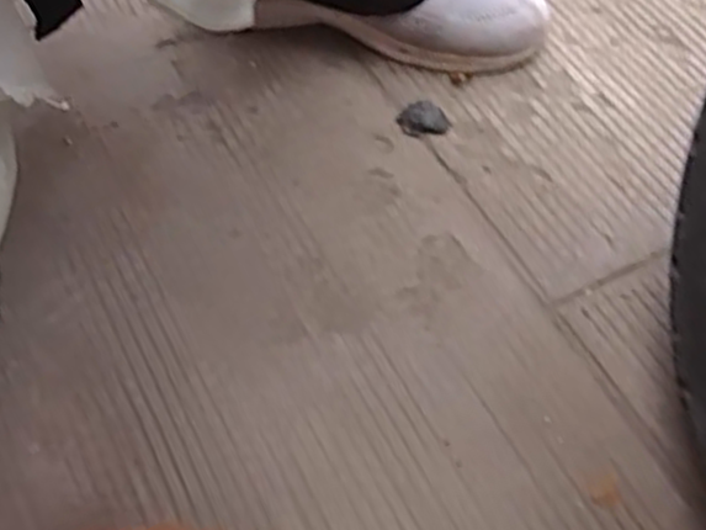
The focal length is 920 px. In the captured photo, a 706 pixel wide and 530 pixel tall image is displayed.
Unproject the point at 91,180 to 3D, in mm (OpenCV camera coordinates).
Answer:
(-168, -54, 588)

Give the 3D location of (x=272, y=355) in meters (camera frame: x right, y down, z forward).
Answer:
(-0.044, 0.050, 0.511)

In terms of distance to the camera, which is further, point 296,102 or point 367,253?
point 296,102

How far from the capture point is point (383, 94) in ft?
2.077

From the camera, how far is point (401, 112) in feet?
2.033

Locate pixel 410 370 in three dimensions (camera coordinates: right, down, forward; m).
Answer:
(0.032, 0.058, 0.506)

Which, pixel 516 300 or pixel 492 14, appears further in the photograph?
pixel 492 14

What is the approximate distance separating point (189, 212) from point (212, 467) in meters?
0.171

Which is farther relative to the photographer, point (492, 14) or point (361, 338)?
point (492, 14)

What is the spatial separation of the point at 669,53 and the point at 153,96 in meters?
0.364

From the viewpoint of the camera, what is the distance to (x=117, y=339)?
51.4cm

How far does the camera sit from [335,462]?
475mm

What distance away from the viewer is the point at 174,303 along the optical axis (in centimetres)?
53.0

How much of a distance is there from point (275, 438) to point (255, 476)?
0.023 metres

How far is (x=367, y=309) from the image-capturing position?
53.0 cm

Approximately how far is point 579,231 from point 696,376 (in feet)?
0.447

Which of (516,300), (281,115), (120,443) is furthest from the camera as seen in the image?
(281,115)

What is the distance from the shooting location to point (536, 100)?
2.079ft

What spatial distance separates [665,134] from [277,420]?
0.322 metres

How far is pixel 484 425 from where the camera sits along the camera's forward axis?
0.488 m

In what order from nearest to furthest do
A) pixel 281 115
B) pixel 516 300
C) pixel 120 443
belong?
1. pixel 120 443
2. pixel 516 300
3. pixel 281 115

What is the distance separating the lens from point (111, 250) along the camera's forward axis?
55.1cm

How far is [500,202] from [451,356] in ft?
0.387
